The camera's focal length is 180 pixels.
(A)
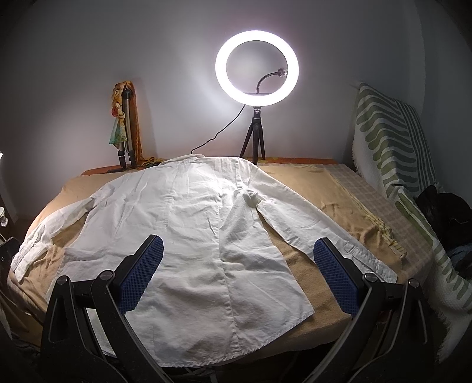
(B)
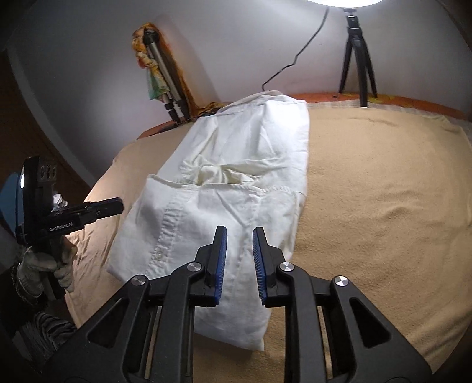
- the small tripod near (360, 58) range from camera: 217 mm
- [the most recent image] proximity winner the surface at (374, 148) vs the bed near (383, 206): The bed near (383, 206)
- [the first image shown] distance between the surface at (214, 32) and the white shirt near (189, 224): 612 mm
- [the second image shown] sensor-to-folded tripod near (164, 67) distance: 374 mm
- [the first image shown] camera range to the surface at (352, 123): 691 mm
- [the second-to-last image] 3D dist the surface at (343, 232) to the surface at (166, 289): 336 mm
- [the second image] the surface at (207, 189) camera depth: 221 mm
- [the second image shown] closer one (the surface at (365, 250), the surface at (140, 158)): The surface at (365, 250)
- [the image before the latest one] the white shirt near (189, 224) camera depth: 362 mm
